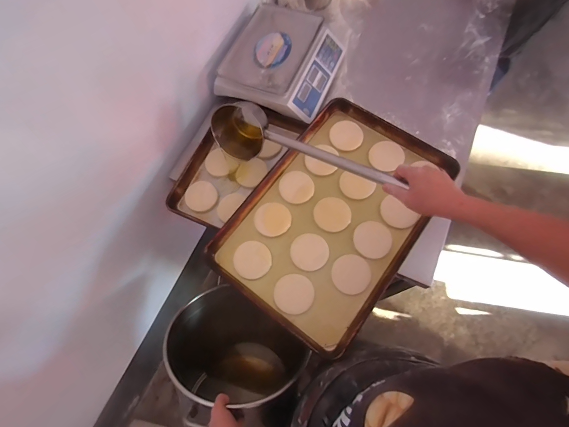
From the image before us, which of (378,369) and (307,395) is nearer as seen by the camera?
(378,369)

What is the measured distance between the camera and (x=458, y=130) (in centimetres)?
95.9

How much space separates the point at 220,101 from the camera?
1.02 metres

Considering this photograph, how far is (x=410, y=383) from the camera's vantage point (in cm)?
37.9

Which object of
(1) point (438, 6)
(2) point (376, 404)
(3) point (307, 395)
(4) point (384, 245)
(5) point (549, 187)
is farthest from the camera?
(5) point (549, 187)

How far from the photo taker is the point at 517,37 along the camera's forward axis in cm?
130.5

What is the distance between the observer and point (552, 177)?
170.6cm

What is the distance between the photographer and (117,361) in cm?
127.1

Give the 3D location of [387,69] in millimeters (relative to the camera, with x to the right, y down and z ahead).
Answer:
(347, -486, 1053)

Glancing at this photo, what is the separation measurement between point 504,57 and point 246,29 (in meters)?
1.20

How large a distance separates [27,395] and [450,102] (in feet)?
5.60

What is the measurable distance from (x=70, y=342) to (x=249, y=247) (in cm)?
85.6

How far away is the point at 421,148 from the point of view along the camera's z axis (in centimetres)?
85.6

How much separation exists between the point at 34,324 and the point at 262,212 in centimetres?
88.8

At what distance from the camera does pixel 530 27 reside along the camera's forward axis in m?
1.25

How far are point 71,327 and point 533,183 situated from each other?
230.2 centimetres

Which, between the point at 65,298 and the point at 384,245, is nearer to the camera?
the point at 384,245

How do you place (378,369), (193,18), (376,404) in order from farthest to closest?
(193,18)
(378,369)
(376,404)

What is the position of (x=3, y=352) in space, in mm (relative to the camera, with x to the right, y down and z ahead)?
(-884, 439, 981)

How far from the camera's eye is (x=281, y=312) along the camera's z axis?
744 millimetres

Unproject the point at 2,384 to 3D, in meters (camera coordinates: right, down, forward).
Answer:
(-0.888, 0.539, 0.981)

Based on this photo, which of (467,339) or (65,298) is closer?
(65,298)

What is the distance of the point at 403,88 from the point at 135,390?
1619mm
